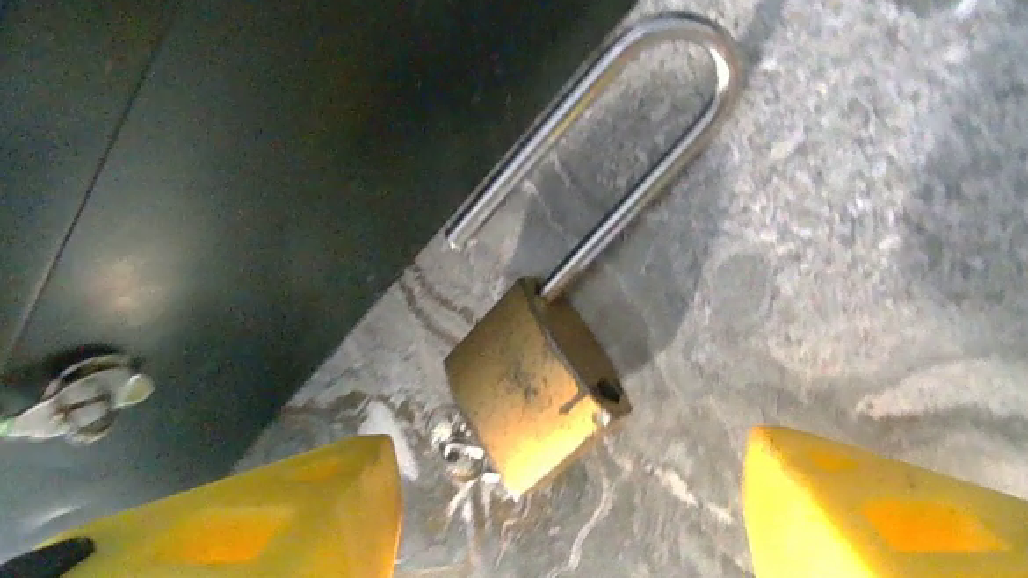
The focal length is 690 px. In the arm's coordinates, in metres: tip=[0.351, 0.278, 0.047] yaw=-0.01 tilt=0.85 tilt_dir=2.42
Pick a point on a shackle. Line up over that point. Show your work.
Shackle: pixel (665, 28)
Where the gripper would land: (679, 426)
Offset right in the image ≈ 0.002 m
Offset up in the image ≈ 0.066 m
Image right, in the arm's axes = (cos(yaw), sin(yaw)) = (cos(-0.01), sin(-0.01)) = (1.000, -0.010)
Image up, in the arm's axes = (-sin(yaw), cos(yaw)) = (0.010, 1.000)
Move = offset right · image right + offset up · image up = 0.002 · (1.000, -0.010) + 0.066 · (0.010, 1.000) = (0.003, 0.066) m
Target = tip + move = (0.351, 0.278) + (0.003, 0.066) = (0.354, 0.344) m
Length of the move = √(0.003² + 0.066²) = 0.066 m
Lined up before moving (within 0.02 m)? 0.066 ≥ 0.02, so no
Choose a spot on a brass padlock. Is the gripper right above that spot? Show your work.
Brass padlock: pixel (536, 389)
Where the gripper would land: (679, 426)
Offset right in the image ≈ -0.019 m
Offset up in the image ≈ 0.007 m
Image right, in the arm's axes = (cos(yaw), sin(yaw)) = (cos(-0.01), sin(-0.01)) = (1.000, -0.010)
Image up, in the arm's axes = (-sin(yaw), cos(yaw)) = (0.010, 1.000)
Move = offset right · image right + offset up · image up = -0.019 · (1.000, -0.010) + 0.007 · (0.010, 1.000) = (-0.019, 0.007) m
Target = tip + move = (0.351, 0.278) + (-0.019, 0.007) = (0.332, 0.285) m
Length of the move = √((-0.019)² + 0.007²) = 0.02025 m
Lined up (within 0.02 m)? 0.02025 ≥ 0.02, so no
